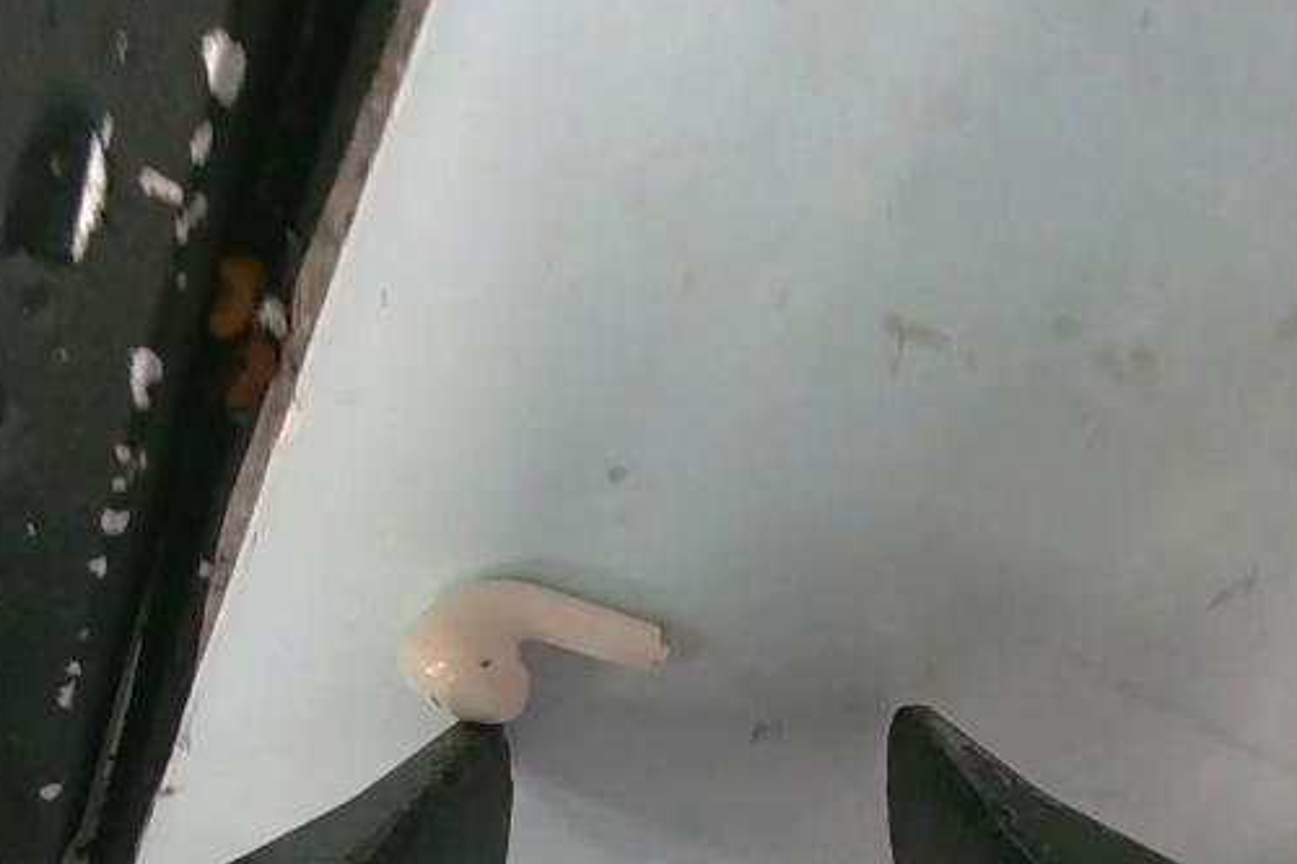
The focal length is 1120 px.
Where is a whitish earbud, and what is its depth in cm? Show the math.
Pixel: (463, 660)
Edge pixels: (409, 682), (606, 608)
Apparent span = sqrt((606 - 409)^2 + (682 - 608)^2) = 210 px
True span: about 2.8 cm
Depth = focal length * true span / apparent span = 1120 * 2.8 / 210 = 14.9 cm
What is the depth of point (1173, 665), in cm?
15.1
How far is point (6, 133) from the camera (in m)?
0.101
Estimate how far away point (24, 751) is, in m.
0.145
